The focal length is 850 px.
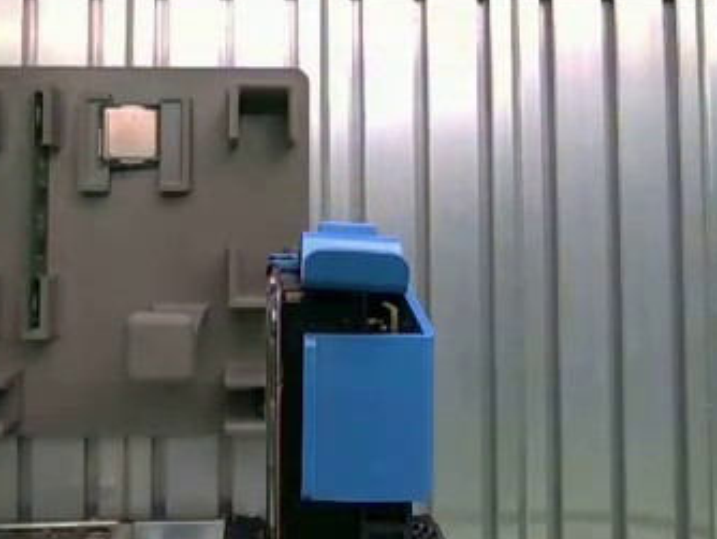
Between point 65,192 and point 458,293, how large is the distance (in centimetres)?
24.2

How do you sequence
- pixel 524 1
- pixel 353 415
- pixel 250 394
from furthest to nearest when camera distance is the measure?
pixel 524 1, pixel 250 394, pixel 353 415

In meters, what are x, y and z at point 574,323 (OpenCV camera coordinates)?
(0.130, 0.032, 0.534)

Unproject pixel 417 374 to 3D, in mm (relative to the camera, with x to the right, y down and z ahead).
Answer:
(8, 15, 127)

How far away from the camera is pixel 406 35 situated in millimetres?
516

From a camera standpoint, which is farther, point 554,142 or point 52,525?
point 554,142

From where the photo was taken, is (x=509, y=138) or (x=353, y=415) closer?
(x=353, y=415)

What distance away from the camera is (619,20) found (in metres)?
0.532

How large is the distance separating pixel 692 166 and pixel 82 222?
0.374 metres

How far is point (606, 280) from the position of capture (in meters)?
0.536

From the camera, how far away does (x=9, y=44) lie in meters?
0.483

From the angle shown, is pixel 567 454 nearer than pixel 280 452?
No

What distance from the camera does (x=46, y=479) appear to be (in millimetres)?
496

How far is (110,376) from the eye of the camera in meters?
0.492

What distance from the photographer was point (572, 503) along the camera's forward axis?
0.539 metres

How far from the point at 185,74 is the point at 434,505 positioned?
0.975 feet

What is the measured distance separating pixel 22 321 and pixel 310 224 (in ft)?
0.575

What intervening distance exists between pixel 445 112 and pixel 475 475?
220 mm

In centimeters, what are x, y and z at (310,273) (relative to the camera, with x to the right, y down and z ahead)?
(-0.8, 0.1, 13.6)

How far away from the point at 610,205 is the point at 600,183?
1.5 cm

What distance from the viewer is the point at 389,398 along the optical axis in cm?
12.7

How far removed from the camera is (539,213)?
53.0 centimetres

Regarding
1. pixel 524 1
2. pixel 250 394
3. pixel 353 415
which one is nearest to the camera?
pixel 353 415
